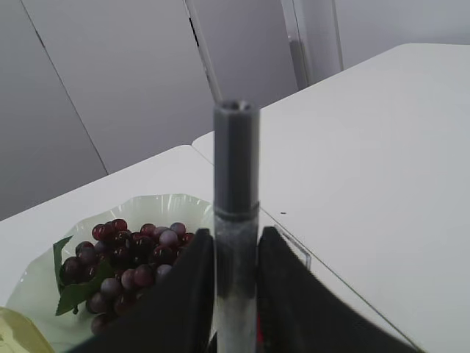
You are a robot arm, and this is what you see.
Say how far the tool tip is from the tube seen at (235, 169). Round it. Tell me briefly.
Around 3 cm, I'd say.
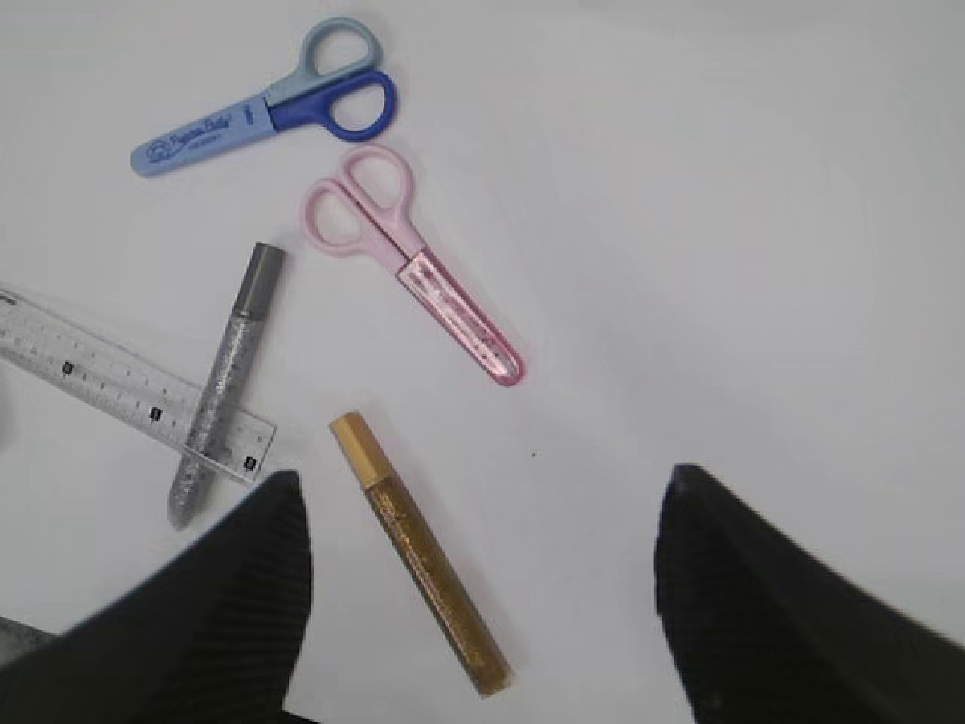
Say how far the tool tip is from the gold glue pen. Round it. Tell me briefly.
Around 20 cm, I'd say.
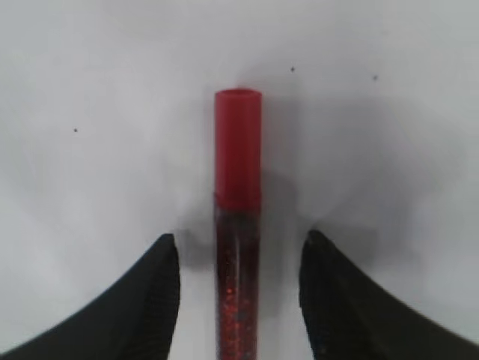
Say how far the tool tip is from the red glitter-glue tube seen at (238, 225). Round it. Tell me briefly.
Around 2 cm, I'd say.
